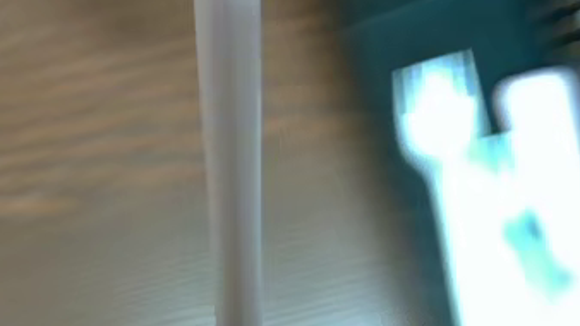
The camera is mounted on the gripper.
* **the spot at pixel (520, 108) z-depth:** 30.4 cm.
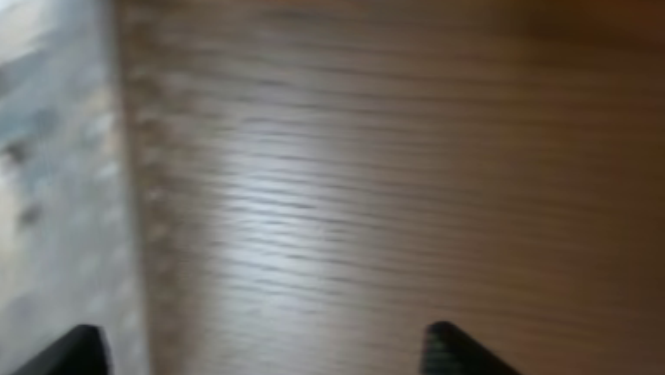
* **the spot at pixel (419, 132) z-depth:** 15.3 cm.
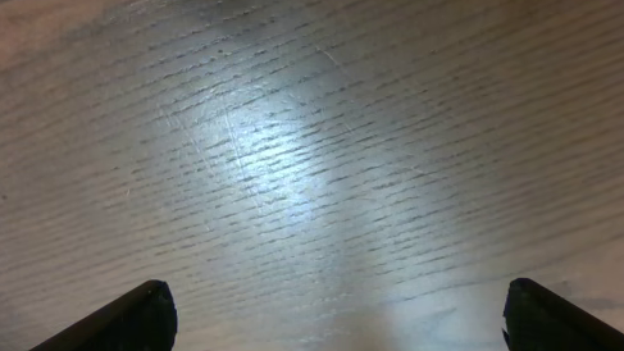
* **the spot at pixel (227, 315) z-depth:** 21.4 cm.
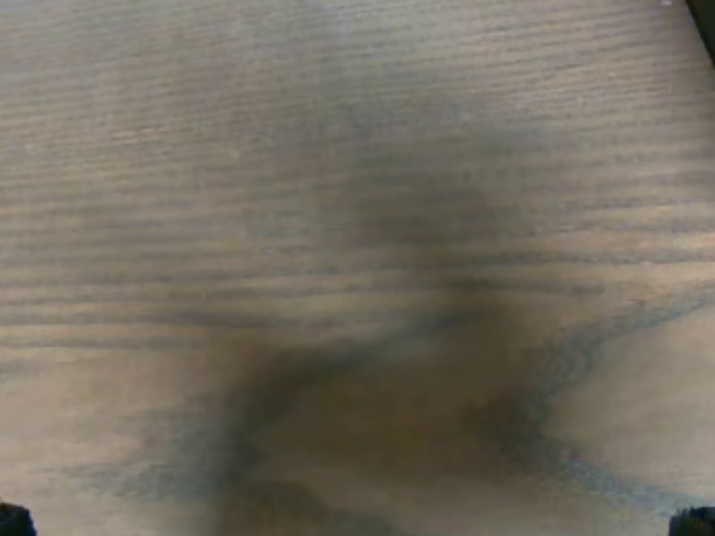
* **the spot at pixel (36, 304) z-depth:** 22.3 cm.
